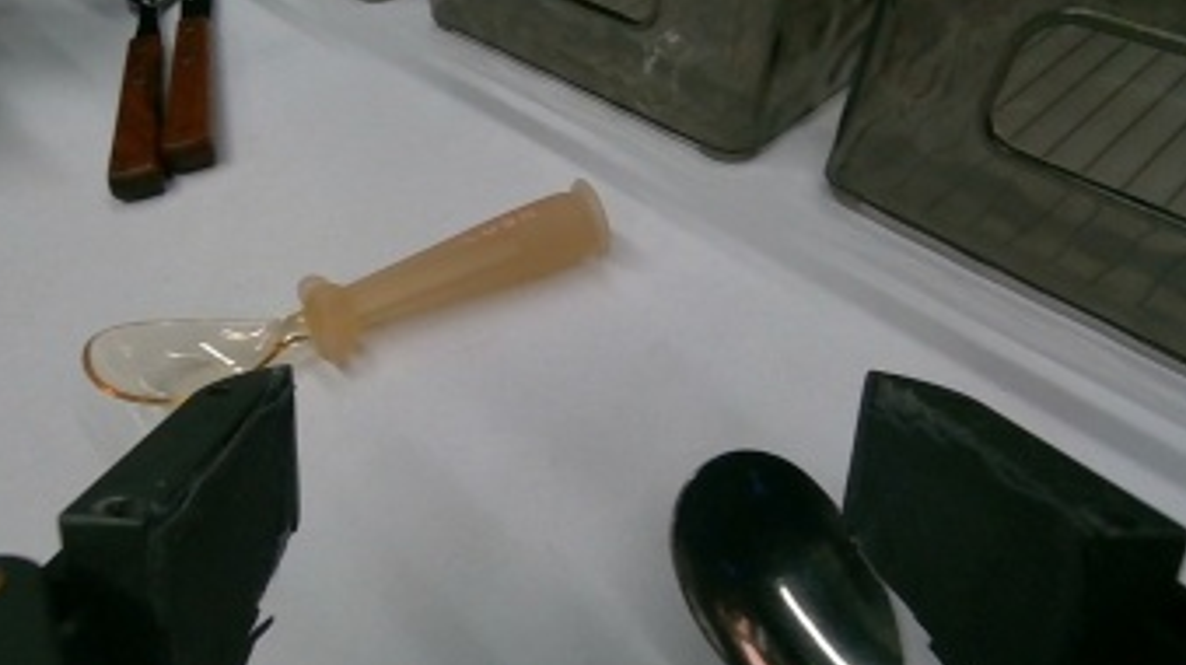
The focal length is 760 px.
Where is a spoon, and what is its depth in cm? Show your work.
Pixel: (155, 362)
Edges: (98, 385), (605, 227)
Size in pixels = √((605 - 98)² + (385 - 227)²) = 531 px
True size ≈ 13.2 cm
Distance from the camera = focal length · true size / size in pixels = 760 · 13.2 / 531 = 18.9 cm
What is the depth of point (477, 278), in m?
0.192
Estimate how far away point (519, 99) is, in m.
0.258
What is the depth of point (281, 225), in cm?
22.5
